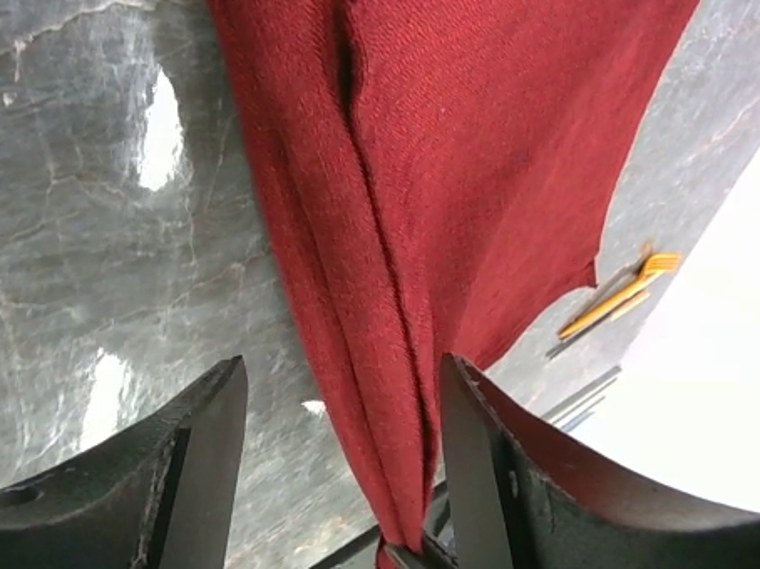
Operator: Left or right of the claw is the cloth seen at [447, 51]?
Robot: For the cloth seen at [447, 51], it's right.
